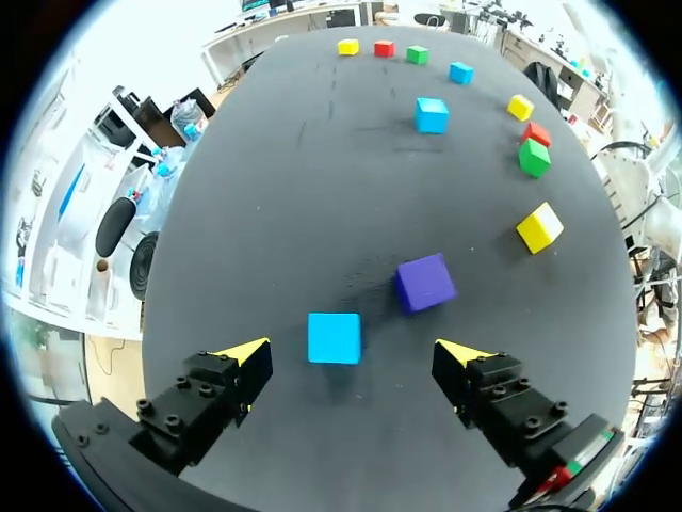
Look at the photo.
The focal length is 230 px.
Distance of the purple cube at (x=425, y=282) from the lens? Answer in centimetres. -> 13.1 centimetres
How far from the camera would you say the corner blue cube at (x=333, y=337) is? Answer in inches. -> 5.0 inches
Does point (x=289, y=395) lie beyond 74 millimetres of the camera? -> yes
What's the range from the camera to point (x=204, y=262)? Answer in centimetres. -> 18.4 centimetres
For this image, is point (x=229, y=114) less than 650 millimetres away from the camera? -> yes
